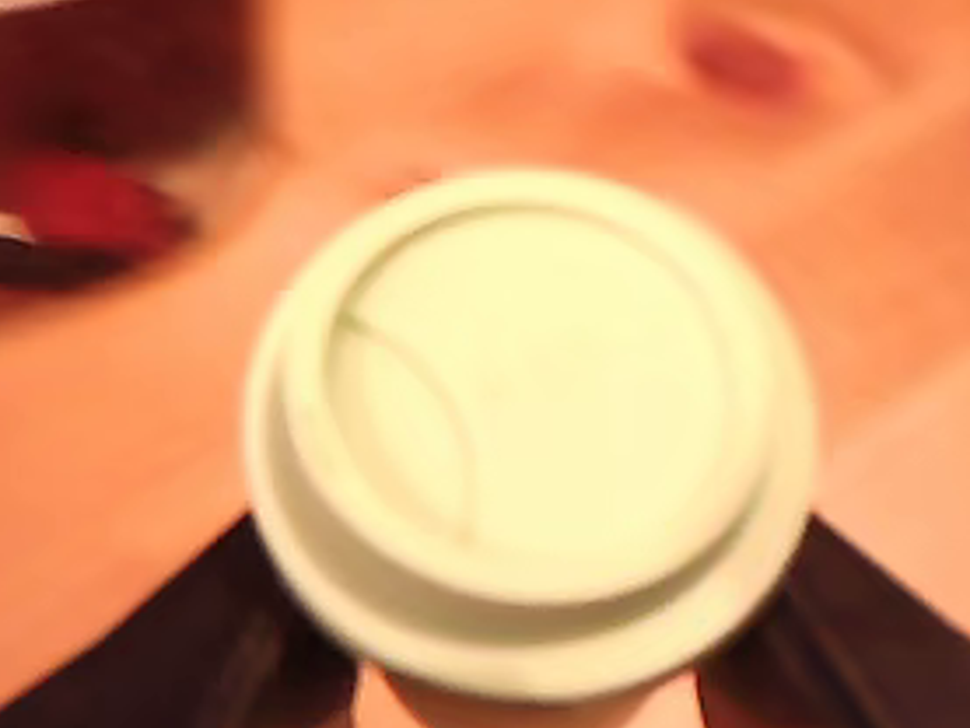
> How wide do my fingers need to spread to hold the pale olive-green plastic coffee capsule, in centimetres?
3.5 centimetres.
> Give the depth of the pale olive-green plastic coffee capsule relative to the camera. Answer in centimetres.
9.3 centimetres.
